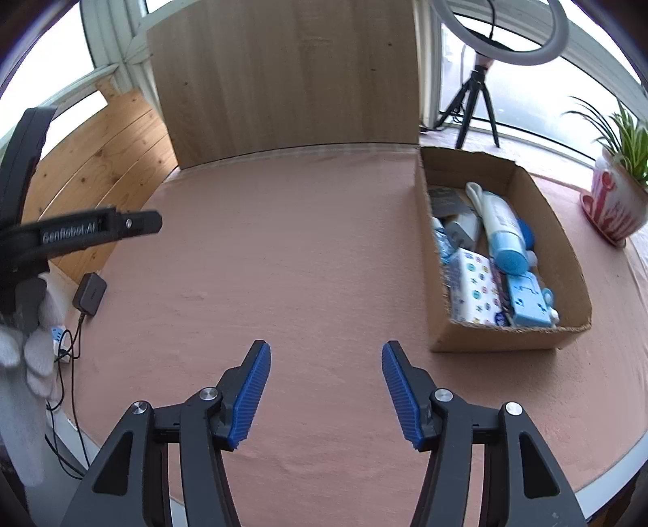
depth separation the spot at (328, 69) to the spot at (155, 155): 12.8 cm
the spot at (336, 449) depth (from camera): 16.8 cm
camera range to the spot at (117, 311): 27.9 cm
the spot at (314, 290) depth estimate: 25.7 cm
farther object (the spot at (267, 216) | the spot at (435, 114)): the spot at (435, 114)
